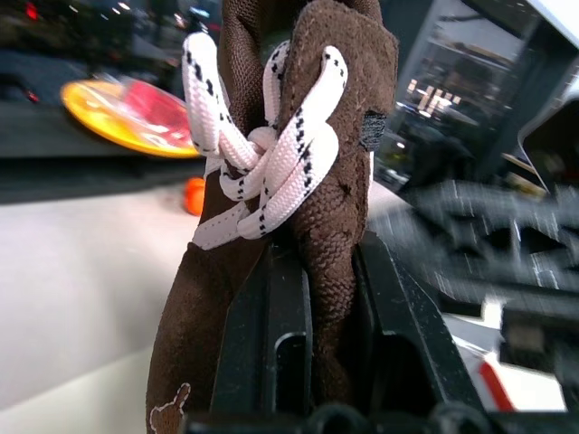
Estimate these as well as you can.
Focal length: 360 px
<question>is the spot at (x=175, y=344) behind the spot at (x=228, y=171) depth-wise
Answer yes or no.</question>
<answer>Yes.</answer>
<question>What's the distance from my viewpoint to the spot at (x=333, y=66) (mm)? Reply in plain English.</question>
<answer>The depth of the spot at (x=333, y=66) is 71 millimeters.</answer>
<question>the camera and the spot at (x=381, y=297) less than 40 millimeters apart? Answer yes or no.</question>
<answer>No.</answer>
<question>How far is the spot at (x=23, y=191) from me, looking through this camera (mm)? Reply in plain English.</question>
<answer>In camera coordinates, the spot at (x=23, y=191) has a depth of 351 millimeters.</answer>
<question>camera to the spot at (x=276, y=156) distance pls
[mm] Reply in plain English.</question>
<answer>The spot at (x=276, y=156) is at a depth of 67 millimeters.</answer>
